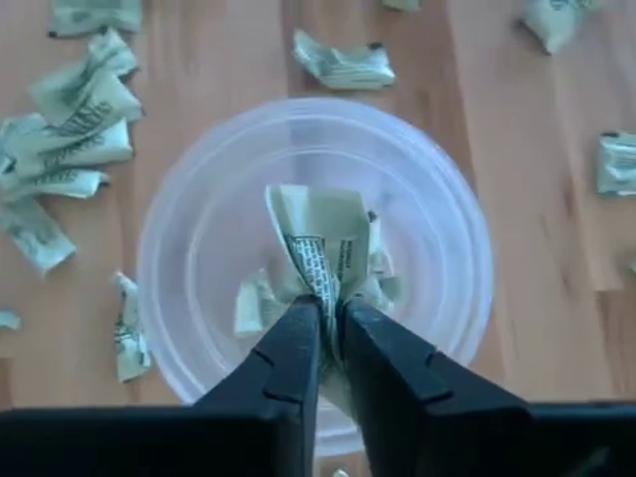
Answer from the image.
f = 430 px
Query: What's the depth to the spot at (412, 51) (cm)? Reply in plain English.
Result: The range from the camera to the spot at (412, 51) is 22.5 centimeters.
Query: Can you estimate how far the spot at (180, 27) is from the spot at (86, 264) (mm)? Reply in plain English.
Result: From the spot at (86, 264) to the spot at (180, 27) it is 144 millimeters.
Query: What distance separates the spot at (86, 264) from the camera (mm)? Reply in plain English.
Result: The spot at (86, 264) appears at a camera distance of 224 millimeters.
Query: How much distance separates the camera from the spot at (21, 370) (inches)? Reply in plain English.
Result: The distance from the camera to the spot at (21, 370) is 8.6 inches.
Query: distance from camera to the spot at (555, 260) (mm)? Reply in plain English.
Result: Seen from the camera, the spot at (555, 260) lies at a depth of 204 millimeters.
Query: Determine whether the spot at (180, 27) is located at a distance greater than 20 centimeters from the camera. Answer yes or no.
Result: Yes
